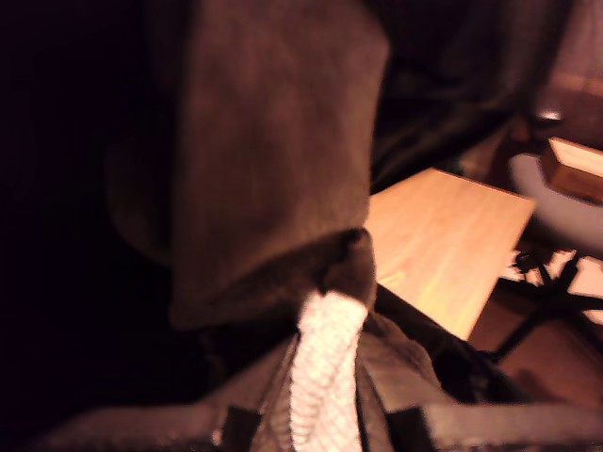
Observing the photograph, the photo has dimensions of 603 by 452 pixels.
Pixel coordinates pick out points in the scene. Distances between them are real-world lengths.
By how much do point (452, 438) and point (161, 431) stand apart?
3.7cm

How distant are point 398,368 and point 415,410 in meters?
0.03

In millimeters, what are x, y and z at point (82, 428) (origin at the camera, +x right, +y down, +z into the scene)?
(-30, 26, 56)

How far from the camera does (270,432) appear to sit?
83 mm

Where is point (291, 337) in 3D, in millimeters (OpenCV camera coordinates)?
(-4, 27, 109)

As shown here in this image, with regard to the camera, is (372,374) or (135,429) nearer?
(135,429)

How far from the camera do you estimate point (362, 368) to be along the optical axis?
95 mm

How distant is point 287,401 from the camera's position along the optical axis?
97 millimetres

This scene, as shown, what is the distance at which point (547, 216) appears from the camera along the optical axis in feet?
3.30

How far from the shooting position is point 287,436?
0.321 feet

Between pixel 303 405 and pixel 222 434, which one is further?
pixel 303 405

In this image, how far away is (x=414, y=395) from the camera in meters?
0.08

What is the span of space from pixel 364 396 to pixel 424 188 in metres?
0.57

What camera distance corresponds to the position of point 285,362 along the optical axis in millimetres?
97

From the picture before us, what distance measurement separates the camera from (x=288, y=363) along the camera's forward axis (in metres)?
0.10

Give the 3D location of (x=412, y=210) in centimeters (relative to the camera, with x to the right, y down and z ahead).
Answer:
(14.4, -2.9, 58.8)

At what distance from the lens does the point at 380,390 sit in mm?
85

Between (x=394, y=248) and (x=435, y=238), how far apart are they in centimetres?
5.7

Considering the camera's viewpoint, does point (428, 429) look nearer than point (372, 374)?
Yes

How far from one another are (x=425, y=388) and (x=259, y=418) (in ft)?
0.11
